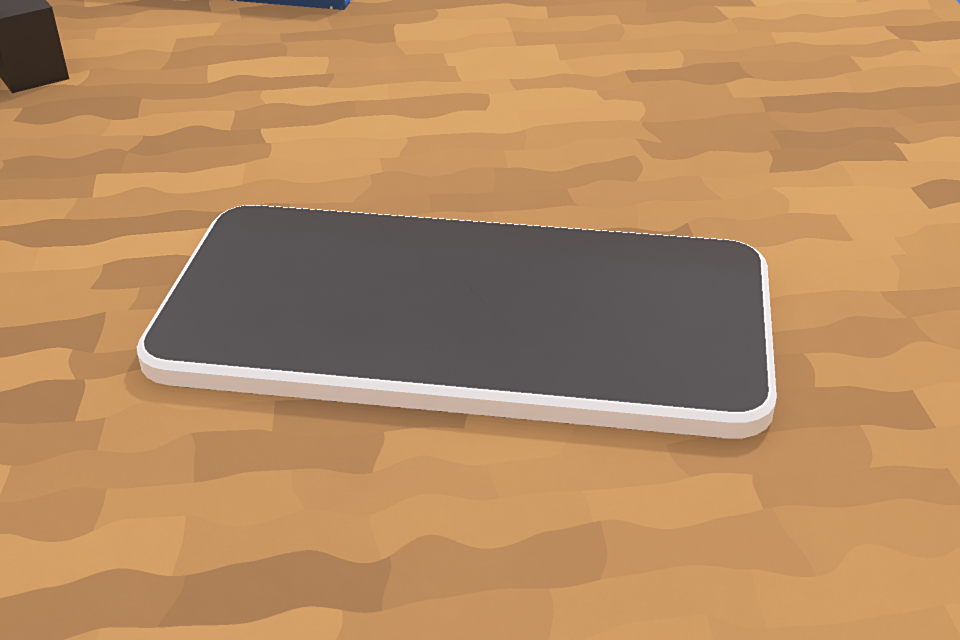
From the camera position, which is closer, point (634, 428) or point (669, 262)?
point (634, 428)

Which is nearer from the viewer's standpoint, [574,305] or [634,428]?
[634,428]

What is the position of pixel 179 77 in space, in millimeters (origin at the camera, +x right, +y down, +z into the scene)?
(-112, -90, 439)

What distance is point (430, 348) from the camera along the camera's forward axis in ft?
0.967

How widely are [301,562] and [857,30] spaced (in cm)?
33.0

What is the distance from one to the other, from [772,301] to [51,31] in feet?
0.904

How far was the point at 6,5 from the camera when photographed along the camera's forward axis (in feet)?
1.388

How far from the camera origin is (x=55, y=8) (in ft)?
1.616

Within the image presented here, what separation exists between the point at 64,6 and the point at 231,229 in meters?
0.213

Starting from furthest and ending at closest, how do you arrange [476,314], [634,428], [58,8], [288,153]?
[58,8], [288,153], [476,314], [634,428]

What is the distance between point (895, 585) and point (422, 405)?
114 mm

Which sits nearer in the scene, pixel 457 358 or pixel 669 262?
pixel 457 358

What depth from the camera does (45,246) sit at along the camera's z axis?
349mm

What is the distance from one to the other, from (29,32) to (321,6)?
0.120 m

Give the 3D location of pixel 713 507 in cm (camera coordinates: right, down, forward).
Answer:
(5.2, 4.2, 26.2)

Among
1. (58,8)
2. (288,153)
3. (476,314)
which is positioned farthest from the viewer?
(58,8)

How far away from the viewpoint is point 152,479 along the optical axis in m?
0.271

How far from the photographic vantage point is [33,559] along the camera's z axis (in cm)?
25.2

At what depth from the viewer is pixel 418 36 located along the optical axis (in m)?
0.466

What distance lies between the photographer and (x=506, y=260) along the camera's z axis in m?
0.326

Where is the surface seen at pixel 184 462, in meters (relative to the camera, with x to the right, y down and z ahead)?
(-0.069, 0.033, 0.275)

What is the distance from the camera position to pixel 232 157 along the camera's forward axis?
1.280 feet
